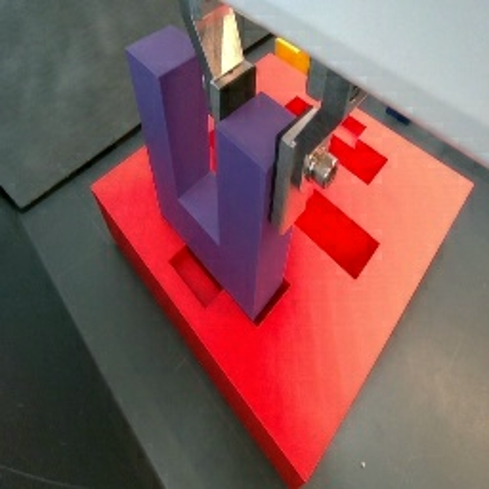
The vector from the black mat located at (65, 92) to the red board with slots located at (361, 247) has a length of 12.9 inches.
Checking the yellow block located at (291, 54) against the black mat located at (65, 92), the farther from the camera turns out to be the yellow block.
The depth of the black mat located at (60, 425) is 6.3 inches.
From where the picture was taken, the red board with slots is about 9.4 inches away.
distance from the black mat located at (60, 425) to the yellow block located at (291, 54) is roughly 15.2 inches
